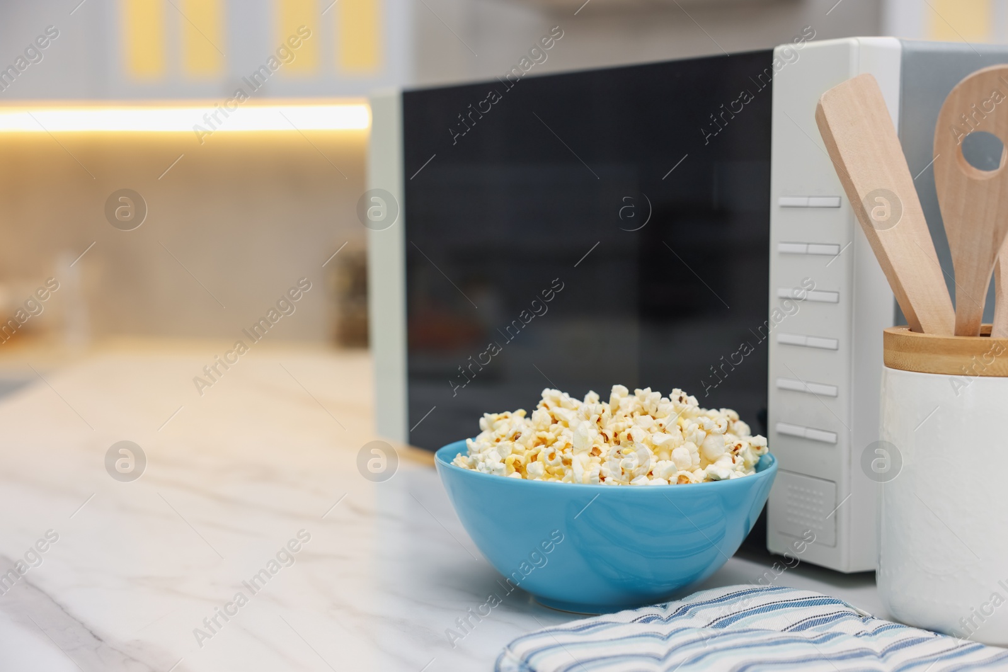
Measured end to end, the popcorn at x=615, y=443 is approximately 173 mm.
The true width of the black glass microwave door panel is 306 mm.
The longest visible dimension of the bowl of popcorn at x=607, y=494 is 181 mm.
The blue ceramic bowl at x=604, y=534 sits 804 mm from the camera.
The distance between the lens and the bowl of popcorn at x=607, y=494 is 794 mm.
